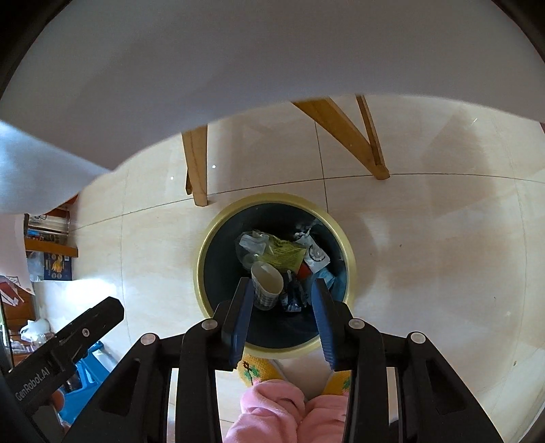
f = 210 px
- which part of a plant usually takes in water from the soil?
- the roots
- Point (x=377, y=214) or the spot at (x=268, y=283): which one is nearer the camera?
- the spot at (x=268, y=283)
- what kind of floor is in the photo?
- it's a shiny, light beige tiled floor.
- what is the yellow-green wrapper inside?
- it's inside the round bin with the pale rim.
- Given the yellow-green wrapper at (x=285, y=254) and point (x=379, y=225), return the one farther from the camera.
- point (x=379, y=225)
- Which is closer to where the photo was taken from, point (x=125, y=260) or the white packet at (x=315, y=255)?
- the white packet at (x=315, y=255)
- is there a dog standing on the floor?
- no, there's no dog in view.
